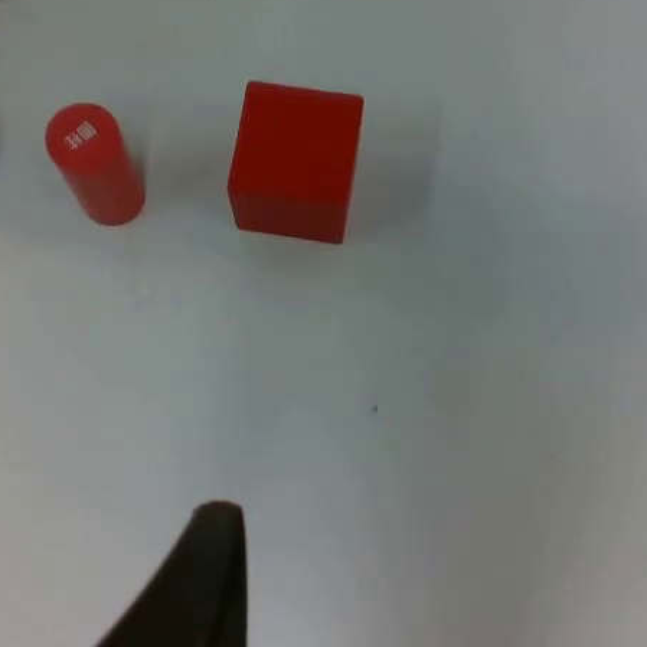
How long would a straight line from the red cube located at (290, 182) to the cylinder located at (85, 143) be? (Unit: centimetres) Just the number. 8.0
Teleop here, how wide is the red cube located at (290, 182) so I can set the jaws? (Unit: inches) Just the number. 1.8
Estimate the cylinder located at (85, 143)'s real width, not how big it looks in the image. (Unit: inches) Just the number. 1.0
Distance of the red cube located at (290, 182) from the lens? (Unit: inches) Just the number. 13.4
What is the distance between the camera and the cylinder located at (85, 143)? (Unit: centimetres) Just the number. 33.7
